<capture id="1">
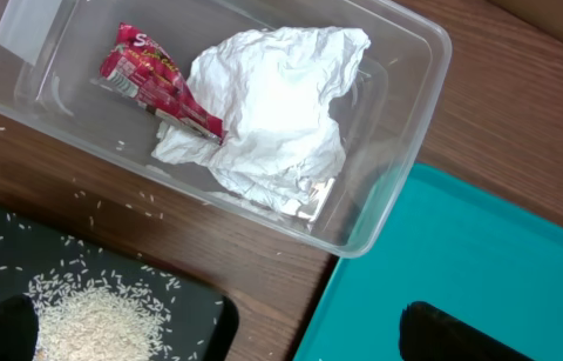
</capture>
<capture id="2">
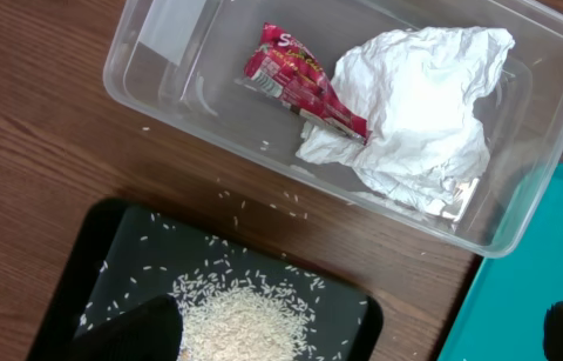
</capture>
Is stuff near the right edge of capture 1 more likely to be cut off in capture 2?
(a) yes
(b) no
a
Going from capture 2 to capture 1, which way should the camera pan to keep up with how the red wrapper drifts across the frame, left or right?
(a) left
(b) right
a
